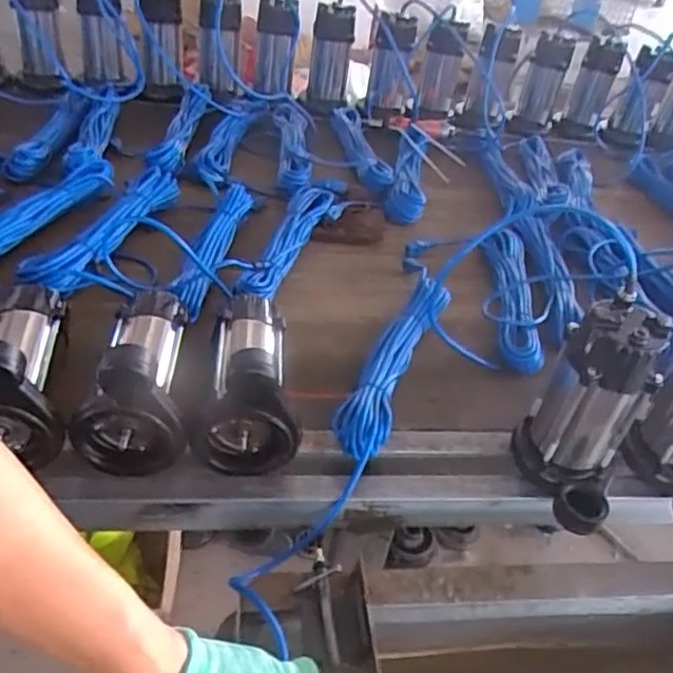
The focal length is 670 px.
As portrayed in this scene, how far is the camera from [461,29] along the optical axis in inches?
57.74

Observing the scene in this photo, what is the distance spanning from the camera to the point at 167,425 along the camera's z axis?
72.0 centimetres

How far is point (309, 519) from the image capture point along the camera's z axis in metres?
0.782

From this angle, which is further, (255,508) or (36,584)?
(255,508)

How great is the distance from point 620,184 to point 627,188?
1.7 centimetres

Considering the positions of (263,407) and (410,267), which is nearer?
(263,407)

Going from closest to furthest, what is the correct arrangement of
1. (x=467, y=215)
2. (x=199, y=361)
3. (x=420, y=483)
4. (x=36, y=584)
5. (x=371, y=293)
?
(x=36, y=584), (x=420, y=483), (x=199, y=361), (x=371, y=293), (x=467, y=215)

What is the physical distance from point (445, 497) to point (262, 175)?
80.7cm

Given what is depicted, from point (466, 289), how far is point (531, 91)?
0.738 meters

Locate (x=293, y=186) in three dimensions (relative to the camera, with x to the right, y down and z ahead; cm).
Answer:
(-8.0, -28.3, 126.3)

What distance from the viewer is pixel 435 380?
958 millimetres

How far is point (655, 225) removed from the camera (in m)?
1.485

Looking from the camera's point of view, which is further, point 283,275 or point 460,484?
point 283,275

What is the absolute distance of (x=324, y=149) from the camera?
1408mm

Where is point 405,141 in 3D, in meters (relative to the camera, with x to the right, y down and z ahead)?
(0.144, -0.407, 1.402)

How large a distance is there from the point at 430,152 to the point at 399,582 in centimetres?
102.1

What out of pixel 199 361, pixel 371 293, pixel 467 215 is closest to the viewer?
pixel 199 361

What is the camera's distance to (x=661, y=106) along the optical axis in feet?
5.199

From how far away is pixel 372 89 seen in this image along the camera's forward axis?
1.583 meters

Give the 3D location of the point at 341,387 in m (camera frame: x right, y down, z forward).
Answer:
(0.006, 0.069, 0.909)

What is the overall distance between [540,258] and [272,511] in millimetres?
692

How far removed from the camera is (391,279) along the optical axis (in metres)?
1.142

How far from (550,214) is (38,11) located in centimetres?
110.6
